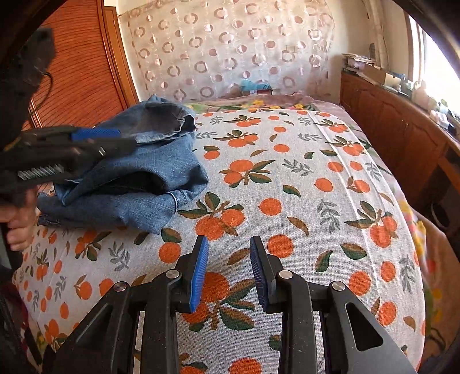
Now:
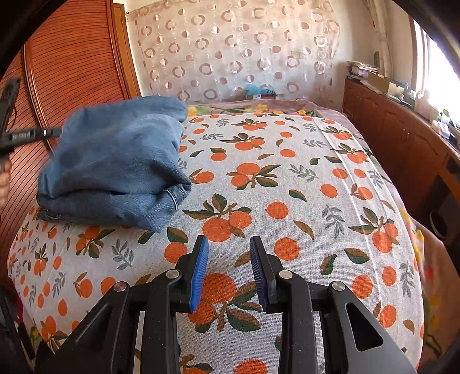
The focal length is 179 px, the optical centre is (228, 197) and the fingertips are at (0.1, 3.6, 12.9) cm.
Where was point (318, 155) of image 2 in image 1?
[313, 149]
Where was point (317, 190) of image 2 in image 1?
[312, 185]
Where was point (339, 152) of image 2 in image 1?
[335, 145]
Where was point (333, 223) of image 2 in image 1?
[328, 218]
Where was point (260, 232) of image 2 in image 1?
[253, 229]
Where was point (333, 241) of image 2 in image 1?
[329, 236]
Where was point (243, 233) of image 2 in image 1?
[236, 231]
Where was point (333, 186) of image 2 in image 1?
[328, 180]
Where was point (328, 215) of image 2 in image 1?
[323, 209]
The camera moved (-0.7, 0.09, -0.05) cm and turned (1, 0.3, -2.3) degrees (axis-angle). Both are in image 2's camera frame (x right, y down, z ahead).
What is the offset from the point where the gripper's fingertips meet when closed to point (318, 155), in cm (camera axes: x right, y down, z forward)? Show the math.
Match in image 1: (313, 149)
Lens distortion: too large to triangulate
Depth ~ 18.9 cm
Right of the camera ~ 10.7 cm
Down from the camera ~ -5.0 cm
Offset = (right, down, depth) - fingertips = (10.7, -5.0, 18.9) - (0.1, 3.6, 12.9) = (10.6, -8.6, 6.0) cm
Would the fingertips close on that exact spot? no
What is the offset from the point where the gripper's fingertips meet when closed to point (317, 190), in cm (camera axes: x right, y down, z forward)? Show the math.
Match in image 1: (312, 185)
Lens distortion: small
Corrected for the turn = (312, 185) rotated by (-1, -0.3, 2.3) degrees = (311, 192)
Shift in x = 311 - 317 = -6 px, too small to triangulate
Depth ~ 15.0 cm
Right of the camera ~ 8.2 cm
Down from the camera ~ -0.6 cm
Offset = (right, down, depth) - fingertips = (8.2, -0.6, 15.0) - (0.1, 3.6, 12.9) = (8.1, -4.2, 2.1) cm
Would the fingertips close on that exact spot? no
